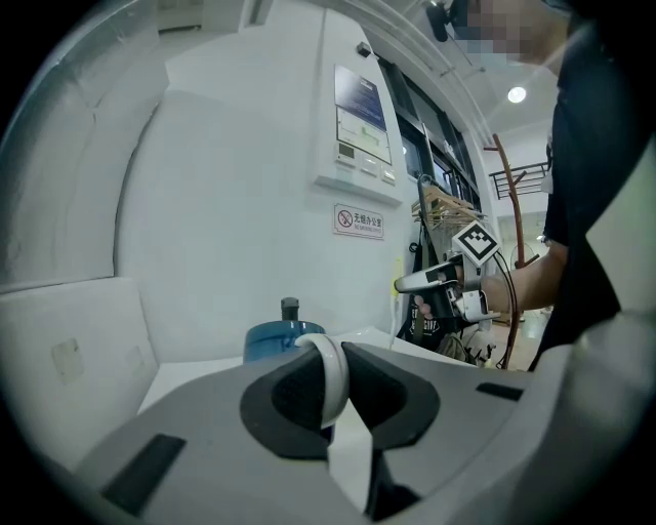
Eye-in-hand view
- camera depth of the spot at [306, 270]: 19.1 inches
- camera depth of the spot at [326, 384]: 3.3 inches
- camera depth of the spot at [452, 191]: 75.4 inches
